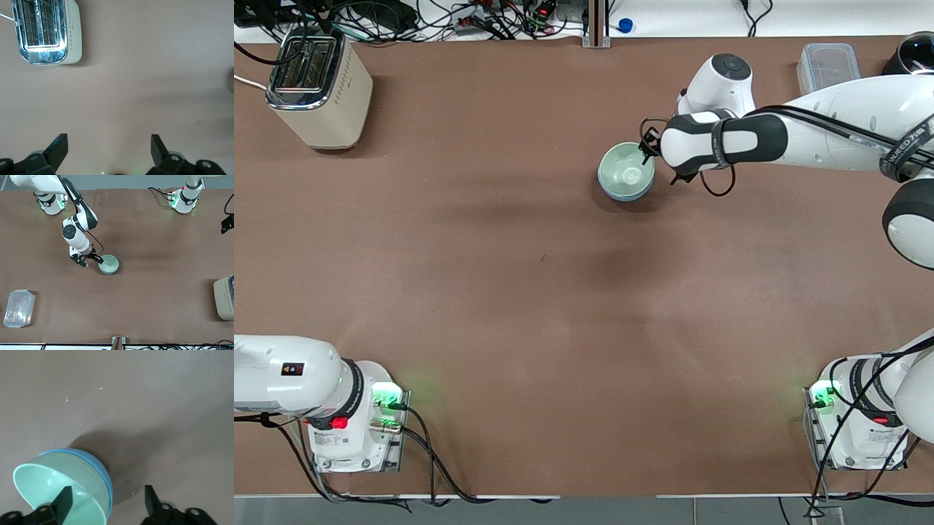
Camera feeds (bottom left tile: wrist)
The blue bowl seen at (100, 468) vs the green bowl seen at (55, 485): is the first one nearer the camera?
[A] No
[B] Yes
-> [B] Yes
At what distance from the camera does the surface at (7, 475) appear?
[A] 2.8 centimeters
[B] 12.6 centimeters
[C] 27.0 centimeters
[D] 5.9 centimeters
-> [C] 27.0 centimeters
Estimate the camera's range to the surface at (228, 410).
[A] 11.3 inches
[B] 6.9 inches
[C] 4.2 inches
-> [B] 6.9 inches
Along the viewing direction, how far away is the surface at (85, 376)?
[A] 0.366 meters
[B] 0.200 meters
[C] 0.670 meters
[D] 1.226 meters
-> [B] 0.200 meters
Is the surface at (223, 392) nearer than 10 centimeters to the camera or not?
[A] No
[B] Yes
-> [A] No
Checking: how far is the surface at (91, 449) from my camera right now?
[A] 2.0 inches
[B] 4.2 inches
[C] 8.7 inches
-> [C] 8.7 inches
